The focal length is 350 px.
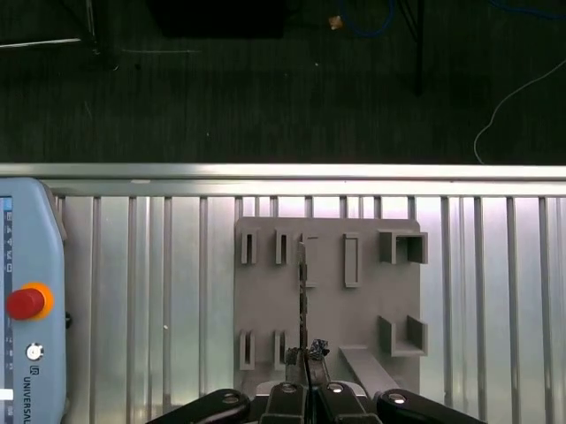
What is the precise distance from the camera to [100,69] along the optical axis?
121.0cm

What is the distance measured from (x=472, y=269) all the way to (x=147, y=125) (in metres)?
1.114

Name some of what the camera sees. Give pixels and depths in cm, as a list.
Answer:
- teach pendant (26, 300): 32.1 cm

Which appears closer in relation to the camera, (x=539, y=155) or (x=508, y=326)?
(x=508, y=326)

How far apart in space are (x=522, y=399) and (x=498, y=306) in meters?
0.109

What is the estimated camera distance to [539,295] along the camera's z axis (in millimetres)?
404

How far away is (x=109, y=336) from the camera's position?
0.383m

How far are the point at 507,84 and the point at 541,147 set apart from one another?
0.263 meters

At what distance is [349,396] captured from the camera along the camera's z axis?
4.29 inches

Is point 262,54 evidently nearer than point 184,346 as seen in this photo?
No

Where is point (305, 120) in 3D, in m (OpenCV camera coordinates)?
(0.082, -0.334, 1.213)

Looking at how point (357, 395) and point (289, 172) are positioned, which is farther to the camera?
point (289, 172)

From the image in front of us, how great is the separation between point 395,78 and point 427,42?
7.21 inches

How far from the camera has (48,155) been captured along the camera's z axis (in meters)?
1.188

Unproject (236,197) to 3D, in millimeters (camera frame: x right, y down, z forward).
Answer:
(-51, -22, 398)

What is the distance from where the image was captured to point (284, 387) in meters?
0.115

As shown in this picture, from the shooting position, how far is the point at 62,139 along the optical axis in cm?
119.3

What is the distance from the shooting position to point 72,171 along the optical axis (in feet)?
1.266
